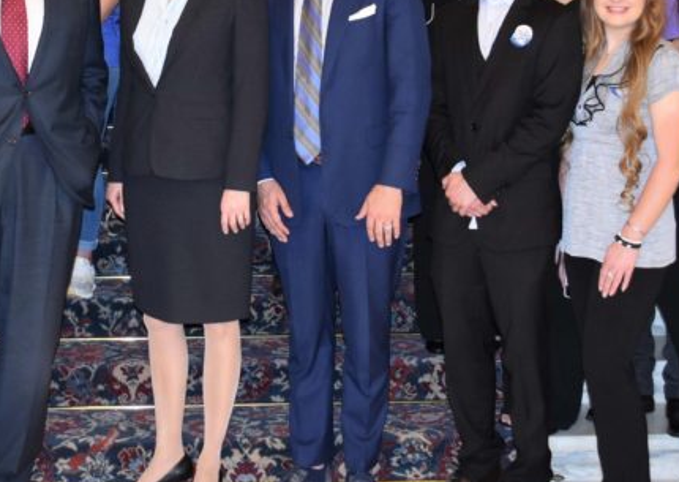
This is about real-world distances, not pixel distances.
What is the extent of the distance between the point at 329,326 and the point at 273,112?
63 centimetres

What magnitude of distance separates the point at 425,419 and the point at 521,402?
2.19 feet

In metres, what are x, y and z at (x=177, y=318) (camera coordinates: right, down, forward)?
(-0.45, 0.21, 4.34)

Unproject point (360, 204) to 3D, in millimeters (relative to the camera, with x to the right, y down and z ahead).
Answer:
(60, -103, 4417)

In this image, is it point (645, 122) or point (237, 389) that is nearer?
point (645, 122)

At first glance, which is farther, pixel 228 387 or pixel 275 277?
pixel 275 277

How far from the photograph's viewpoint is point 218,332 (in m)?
4.46

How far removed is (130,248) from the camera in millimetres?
4416

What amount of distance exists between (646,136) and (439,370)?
4.46 feet

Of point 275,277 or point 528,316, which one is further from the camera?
point 275,277

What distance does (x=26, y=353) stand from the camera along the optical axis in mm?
4334

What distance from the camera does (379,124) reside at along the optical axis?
14.5 ft

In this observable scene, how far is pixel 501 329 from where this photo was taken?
447cm

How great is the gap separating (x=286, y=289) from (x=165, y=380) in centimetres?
43

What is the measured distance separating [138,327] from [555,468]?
1546mm

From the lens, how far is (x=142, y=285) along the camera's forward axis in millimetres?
4367

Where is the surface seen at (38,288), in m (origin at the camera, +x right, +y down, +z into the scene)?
(-0.83, 0.13, 4.30)

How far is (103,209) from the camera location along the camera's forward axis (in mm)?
5936

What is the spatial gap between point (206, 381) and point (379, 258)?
1.97 ft

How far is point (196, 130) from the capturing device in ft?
13.9

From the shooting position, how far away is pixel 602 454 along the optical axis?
4460 mm
